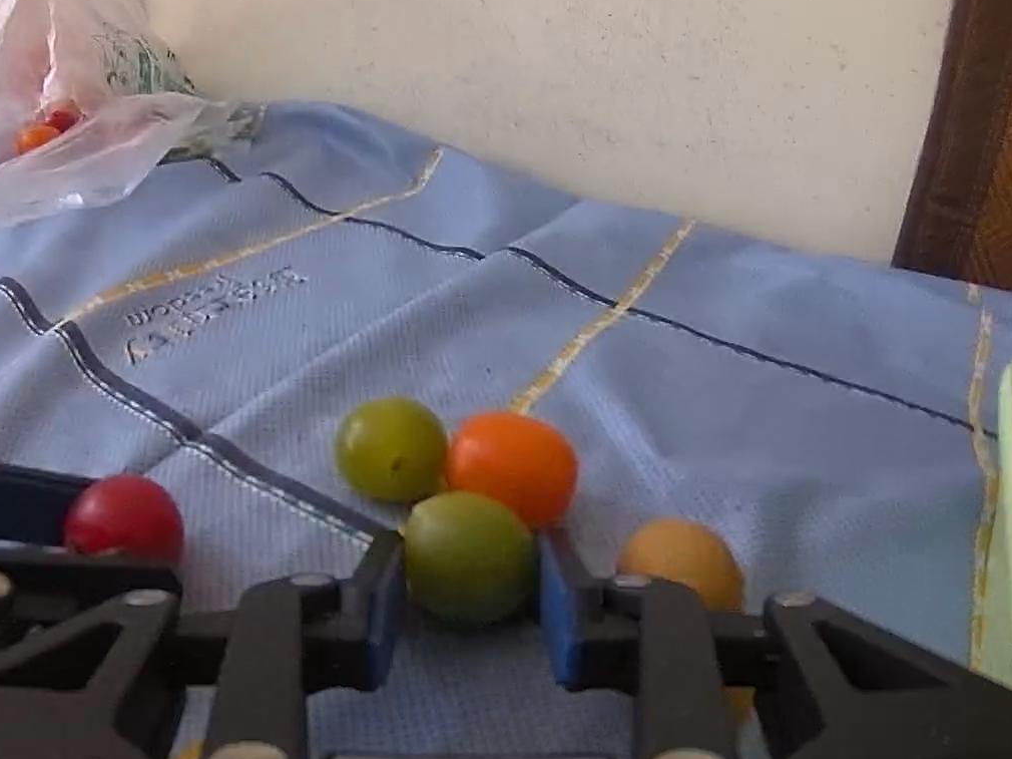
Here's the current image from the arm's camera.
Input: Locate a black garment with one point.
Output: I can't spot any black garment.
Input: How broad is the green fruit at 391,448 (centimeters)? Use a full sentence.
Output: The green fruit at 391,448 is approximately 2.9 cm in width.
